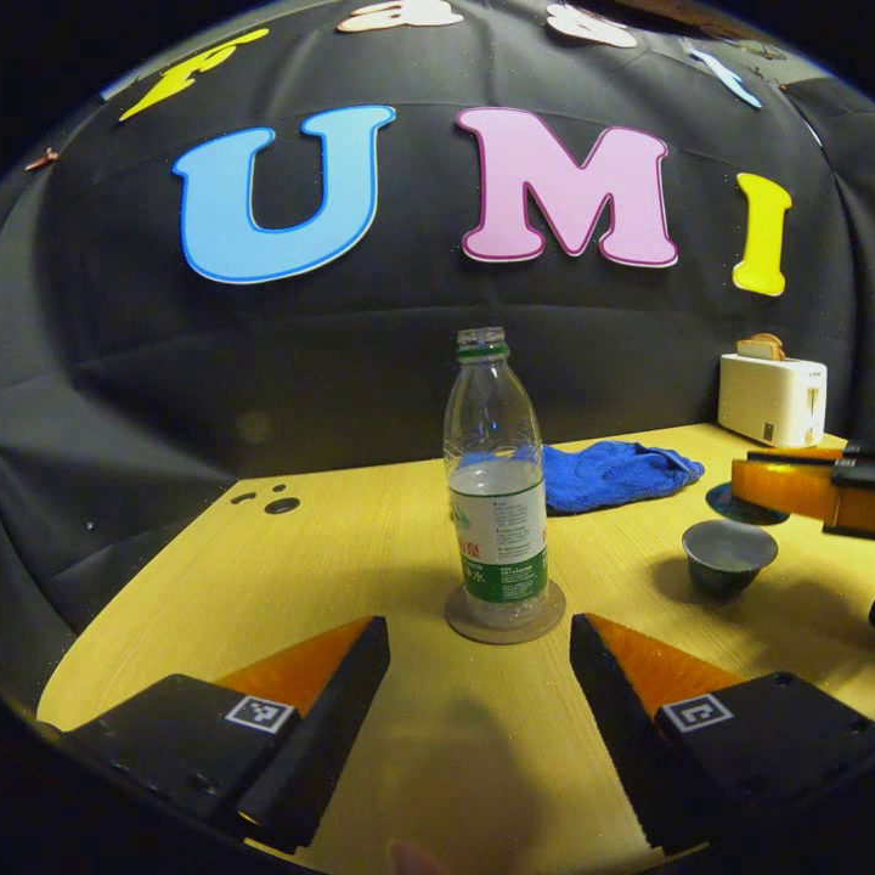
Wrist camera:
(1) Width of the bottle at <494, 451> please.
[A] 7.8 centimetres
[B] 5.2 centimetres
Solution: B
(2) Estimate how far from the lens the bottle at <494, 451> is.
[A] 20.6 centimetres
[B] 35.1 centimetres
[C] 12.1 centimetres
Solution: A
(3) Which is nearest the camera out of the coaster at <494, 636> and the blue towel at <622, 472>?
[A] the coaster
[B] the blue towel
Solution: A
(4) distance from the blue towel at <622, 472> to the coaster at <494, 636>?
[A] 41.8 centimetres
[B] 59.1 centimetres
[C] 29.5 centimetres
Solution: C
